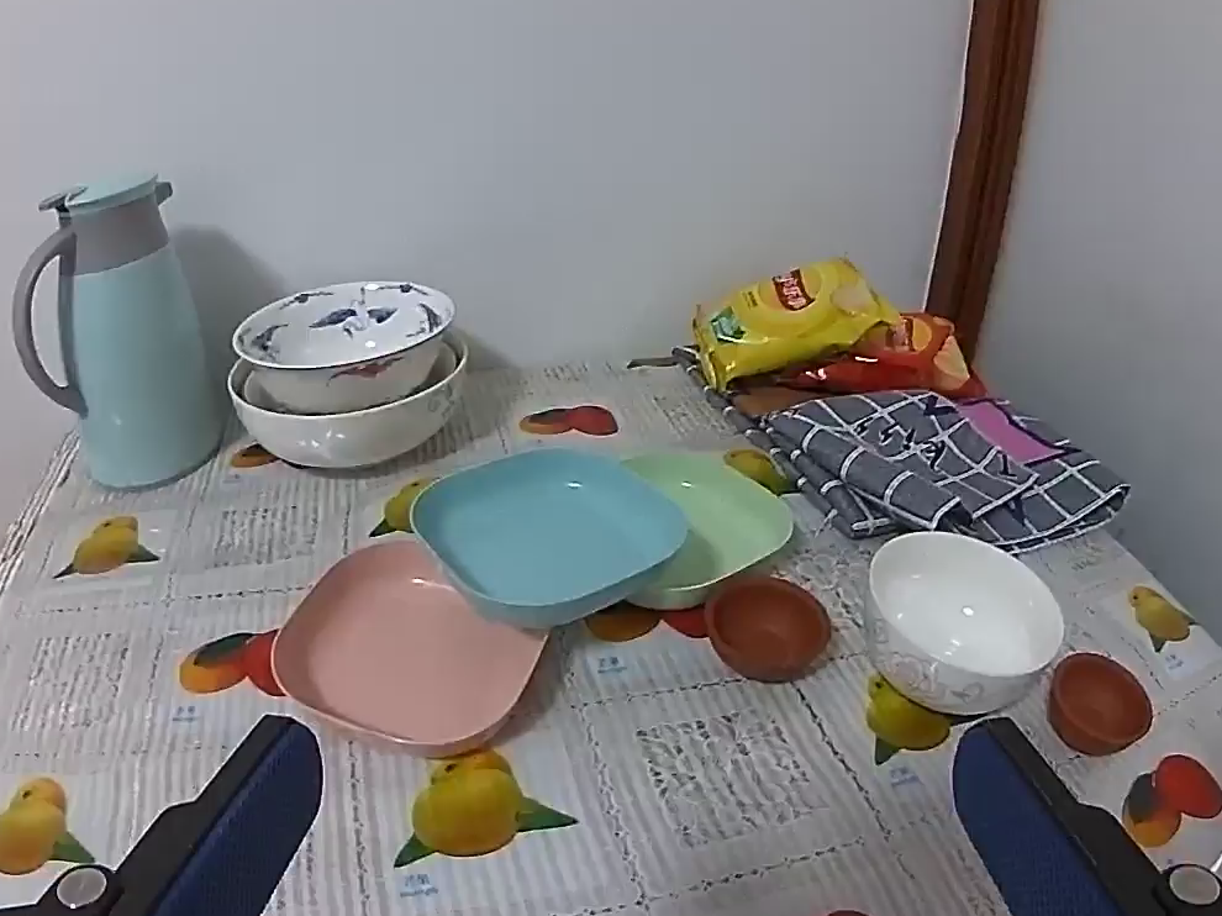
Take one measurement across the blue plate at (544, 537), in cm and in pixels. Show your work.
Physical size ≈ 13.3 cm
Edge pixels: (447, 573), (656, 490)
Apparent size = sqrt((656 - 447)^2 + (573 - 490)^2) = 225 px
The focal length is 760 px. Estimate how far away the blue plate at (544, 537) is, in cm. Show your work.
Depth = focal length * physical size / apparent size = 760 * 13.3 / 225 = 44.9 cm
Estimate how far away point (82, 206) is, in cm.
39.5
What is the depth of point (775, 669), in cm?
39.7
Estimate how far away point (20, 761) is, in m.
0.30
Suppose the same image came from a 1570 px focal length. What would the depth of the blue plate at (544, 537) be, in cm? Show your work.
Depth = focal length * physical size / apparent size = 1570 * 13.3 / 225 = 92.8 cm
